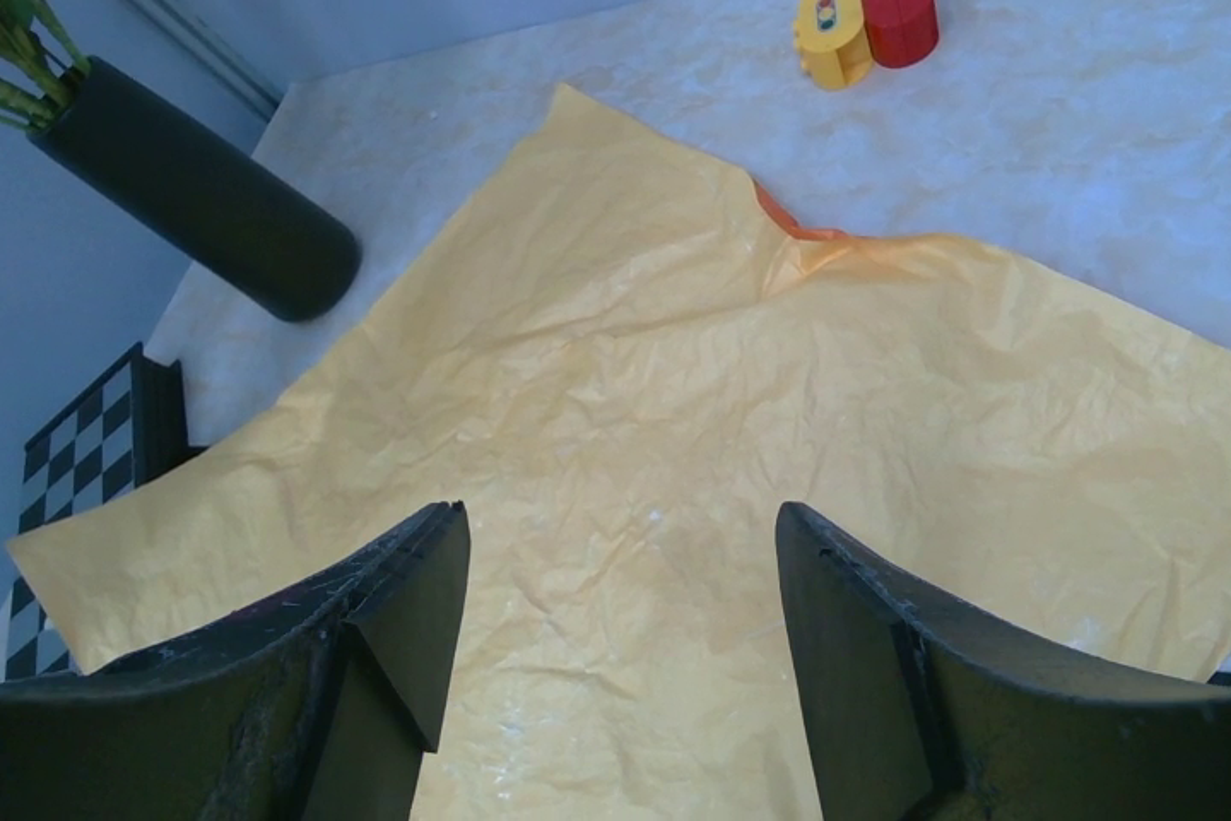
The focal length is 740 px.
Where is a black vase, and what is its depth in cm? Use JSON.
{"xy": [125, 141], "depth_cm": 47.6}
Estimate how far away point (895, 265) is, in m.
0.37
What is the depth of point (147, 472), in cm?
57.1
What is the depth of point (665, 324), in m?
0.43
